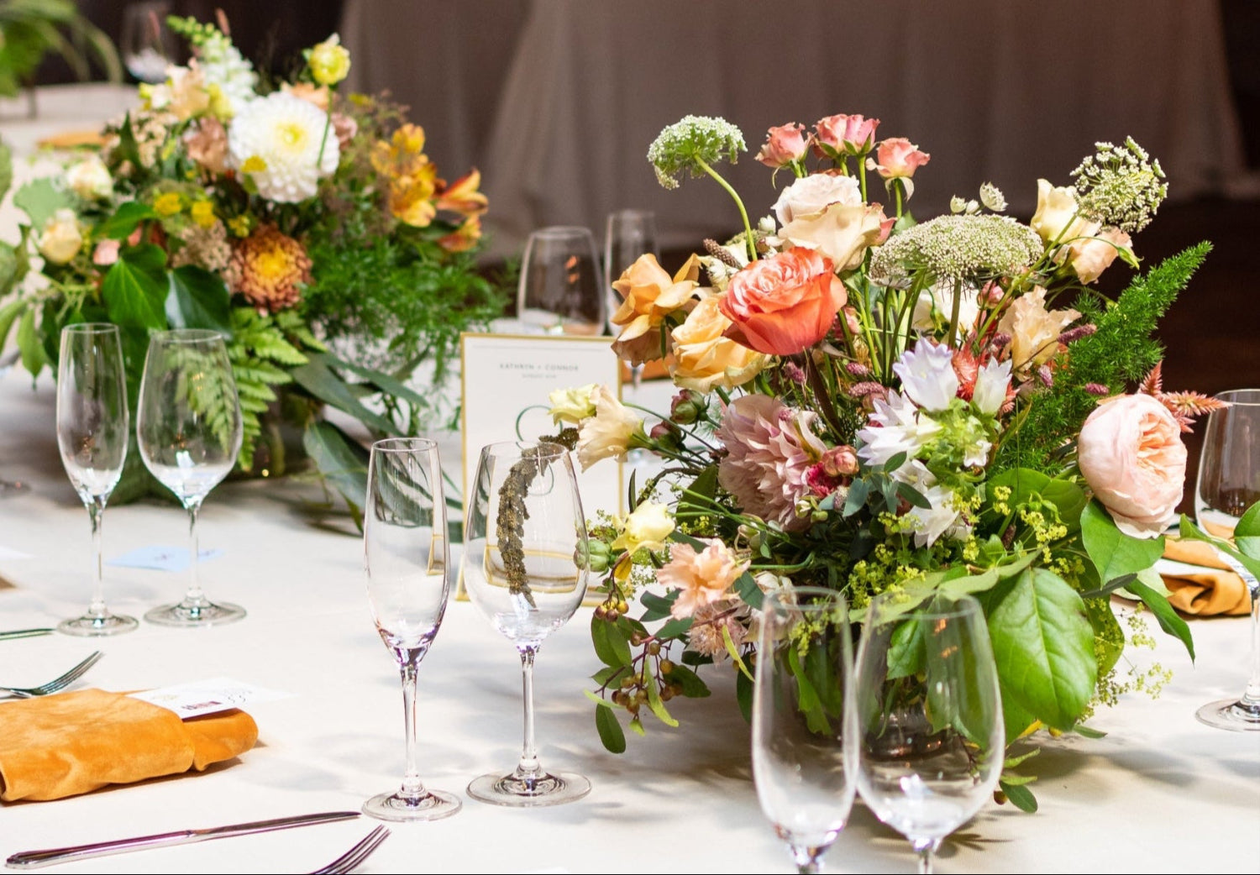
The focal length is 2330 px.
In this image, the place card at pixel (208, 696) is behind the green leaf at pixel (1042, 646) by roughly 0.7 ft.
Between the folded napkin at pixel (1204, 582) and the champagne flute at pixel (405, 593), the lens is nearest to the champagne flute.
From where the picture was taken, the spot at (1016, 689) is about 4.0 ft away.
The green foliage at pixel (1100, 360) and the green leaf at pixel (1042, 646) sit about 0.6 ft from each other.
